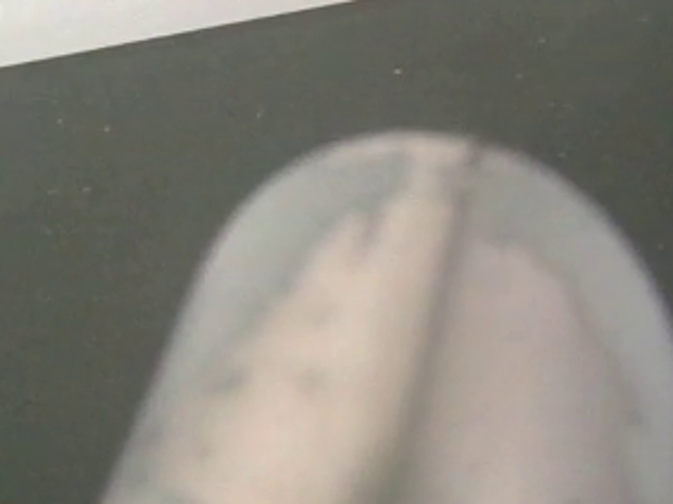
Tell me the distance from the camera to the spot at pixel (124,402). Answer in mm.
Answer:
386mm or so.
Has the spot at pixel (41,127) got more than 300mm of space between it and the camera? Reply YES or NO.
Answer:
YES
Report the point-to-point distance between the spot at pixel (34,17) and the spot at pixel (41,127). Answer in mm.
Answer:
approx 85mm
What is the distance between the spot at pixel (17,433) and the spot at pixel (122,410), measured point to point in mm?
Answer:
Approximately 38mm.
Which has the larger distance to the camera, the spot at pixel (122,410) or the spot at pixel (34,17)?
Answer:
I'd go with the spot at pixel (34,17).
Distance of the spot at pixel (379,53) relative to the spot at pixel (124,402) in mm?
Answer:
About 241mm, straight-line.
